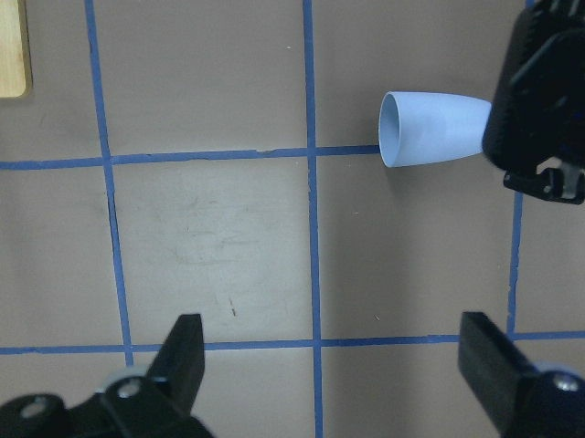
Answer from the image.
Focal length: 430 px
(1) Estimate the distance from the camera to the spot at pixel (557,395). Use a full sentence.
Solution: The spot at pixel (557,395) has a depth from the camera of 93 millimeters.
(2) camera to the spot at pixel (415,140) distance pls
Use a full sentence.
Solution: Measured from the camera, the spot at pixel (415,140) is 414 millimeters away.
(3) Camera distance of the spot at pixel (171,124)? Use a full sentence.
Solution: The camera is separated from the spot at pixel (171,124) by 488 millimeters.
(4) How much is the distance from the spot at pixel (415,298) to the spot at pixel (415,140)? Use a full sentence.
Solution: The straight-line distance between the spot at pixel (415,298) and the spot at pixel (415,140) is 207 millimeters.
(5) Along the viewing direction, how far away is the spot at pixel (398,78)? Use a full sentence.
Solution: In this image, the depth of the spot at pixel (398,78) is roughly 475 millimeters.
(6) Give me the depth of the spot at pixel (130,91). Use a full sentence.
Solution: From the lens, the spot at pixel (130,91) is about 482 millimeters away.
